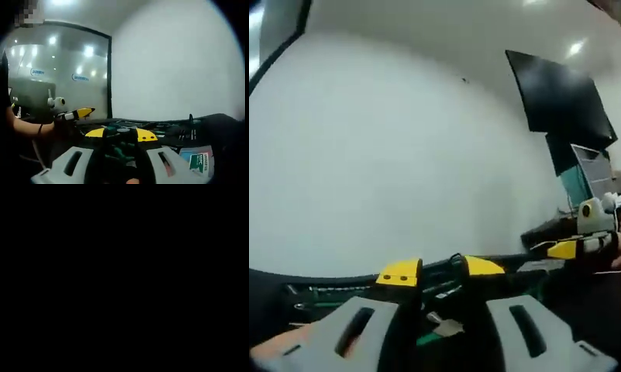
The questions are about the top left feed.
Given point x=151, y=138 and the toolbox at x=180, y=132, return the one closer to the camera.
Point x=151, y=138.
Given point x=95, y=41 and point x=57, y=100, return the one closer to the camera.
Point x=57, y=100.
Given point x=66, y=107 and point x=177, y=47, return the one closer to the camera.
Point x=177, y=47.
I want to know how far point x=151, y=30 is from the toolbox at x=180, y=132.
~38.3 inches.
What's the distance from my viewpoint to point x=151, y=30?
~26.6 inches.
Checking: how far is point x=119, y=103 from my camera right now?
~40.0 inches.
